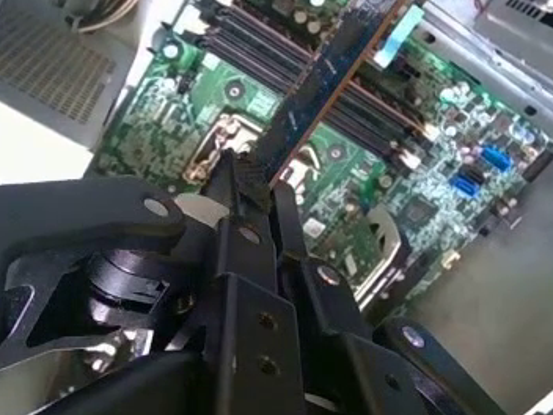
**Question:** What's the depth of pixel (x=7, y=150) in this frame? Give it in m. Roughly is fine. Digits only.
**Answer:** 0.22

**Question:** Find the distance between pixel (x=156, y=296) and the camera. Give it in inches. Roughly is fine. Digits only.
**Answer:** 4

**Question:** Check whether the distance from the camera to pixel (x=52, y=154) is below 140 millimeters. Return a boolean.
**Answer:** False

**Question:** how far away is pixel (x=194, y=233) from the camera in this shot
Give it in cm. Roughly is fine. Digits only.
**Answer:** 12

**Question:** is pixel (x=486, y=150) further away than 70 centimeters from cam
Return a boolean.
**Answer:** False

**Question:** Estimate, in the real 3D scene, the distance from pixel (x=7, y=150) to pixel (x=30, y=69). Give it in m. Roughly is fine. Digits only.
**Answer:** 0.05

